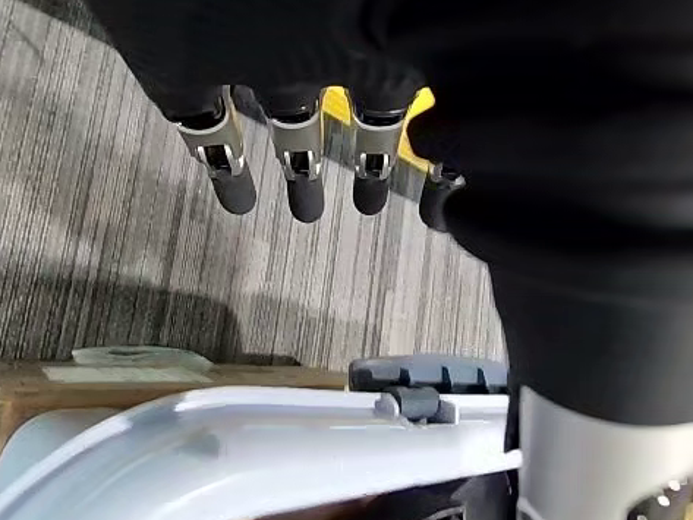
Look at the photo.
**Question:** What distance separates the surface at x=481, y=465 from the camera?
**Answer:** 0.151 metres.

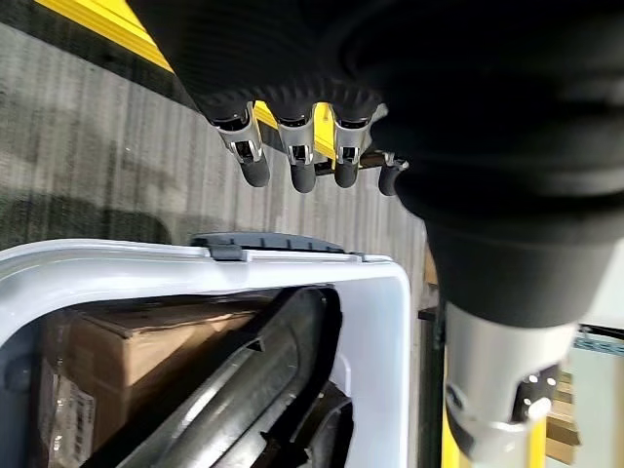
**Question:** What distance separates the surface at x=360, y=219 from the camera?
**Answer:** 1.010 metres.

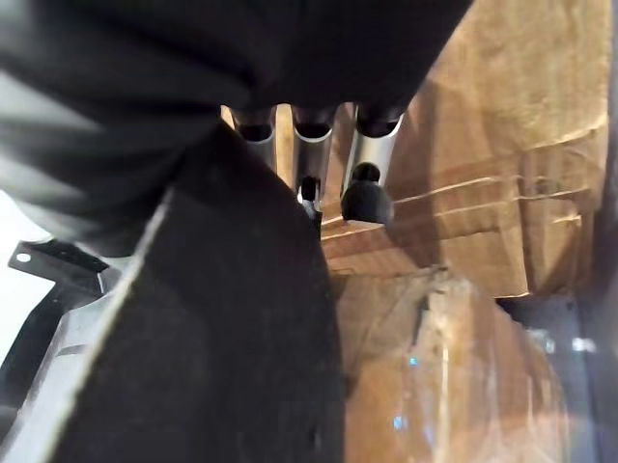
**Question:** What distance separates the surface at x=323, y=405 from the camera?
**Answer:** 0.079 metres.

